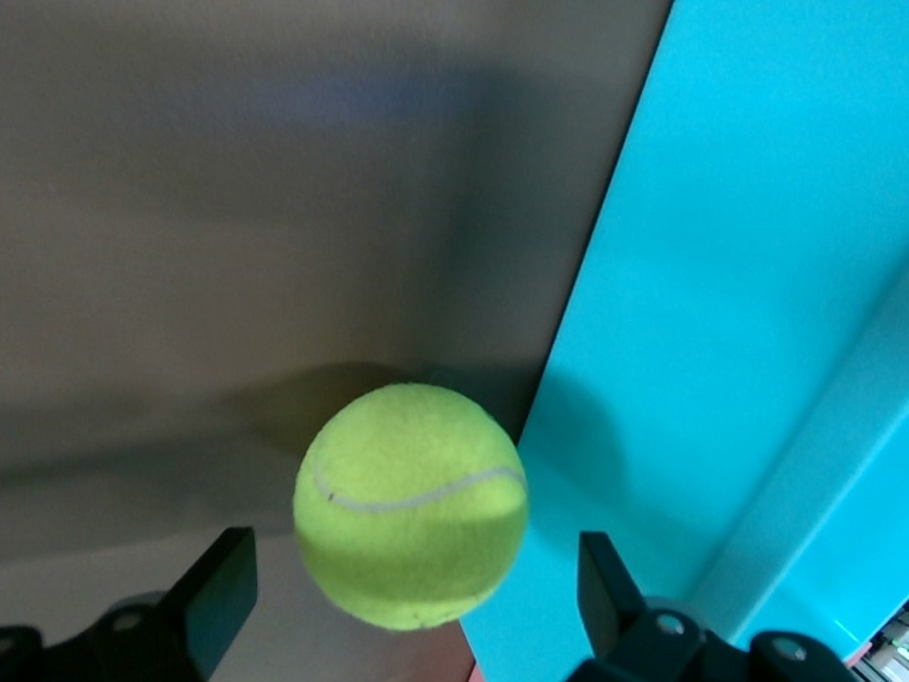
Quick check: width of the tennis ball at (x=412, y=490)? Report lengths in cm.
7 cm
